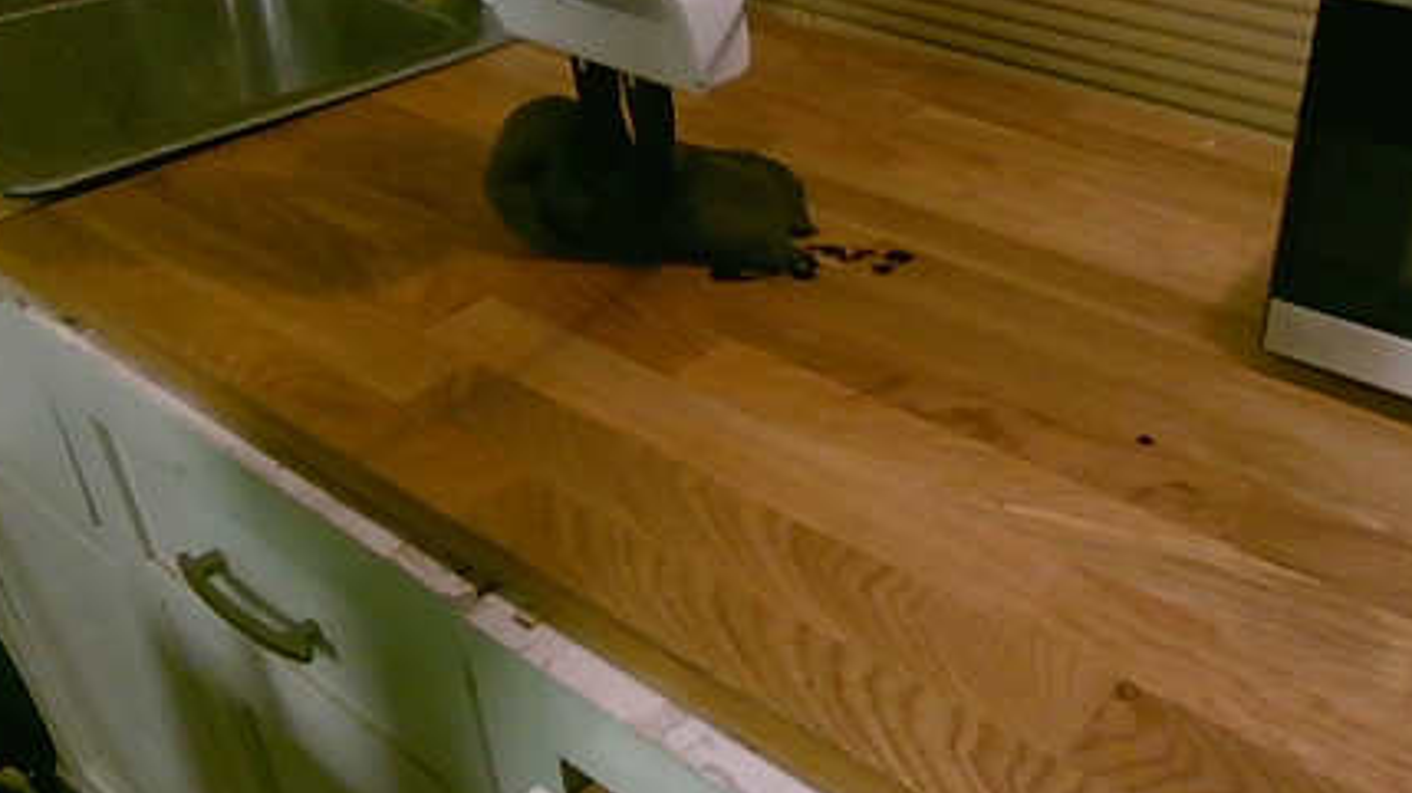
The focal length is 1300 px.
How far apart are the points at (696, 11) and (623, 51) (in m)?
0.074
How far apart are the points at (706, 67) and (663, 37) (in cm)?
3.3
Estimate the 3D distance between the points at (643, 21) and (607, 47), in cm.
4.4
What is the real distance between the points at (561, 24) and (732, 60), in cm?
12.9
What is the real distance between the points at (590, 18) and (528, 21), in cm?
6.8
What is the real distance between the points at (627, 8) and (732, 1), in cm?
6.4
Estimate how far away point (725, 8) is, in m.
0.704
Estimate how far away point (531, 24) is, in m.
0.798
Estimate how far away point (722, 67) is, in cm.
71.1
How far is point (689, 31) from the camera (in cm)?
69.1
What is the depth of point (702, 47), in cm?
69.8
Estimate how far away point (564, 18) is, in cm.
77.1
